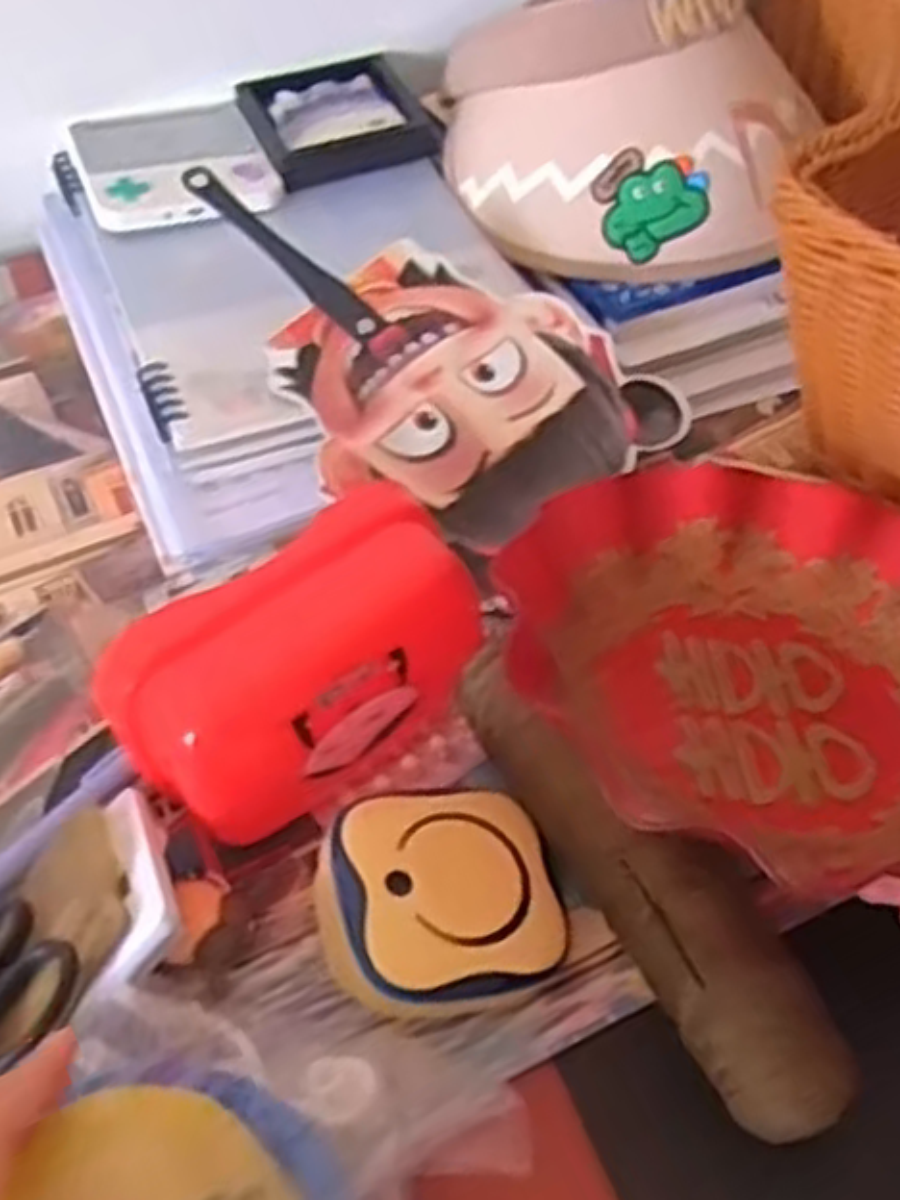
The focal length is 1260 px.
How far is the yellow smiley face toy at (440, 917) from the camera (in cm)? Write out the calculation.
Edges: (312, 903), (565, 903)
True span ≈ 8.4 cm
Span in the image = 565 - 312 = 253 px
Depth = focal length * true span / span in the image = 1260 * 8.4 / 253 = 41.8 cm
